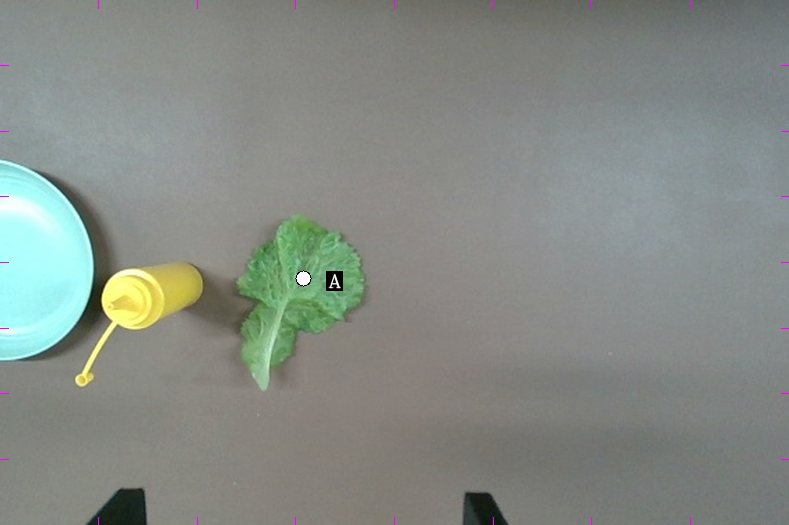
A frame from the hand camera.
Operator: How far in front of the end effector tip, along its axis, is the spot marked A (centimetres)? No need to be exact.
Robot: 38
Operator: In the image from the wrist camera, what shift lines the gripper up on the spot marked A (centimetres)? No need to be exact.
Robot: left 3, up 5
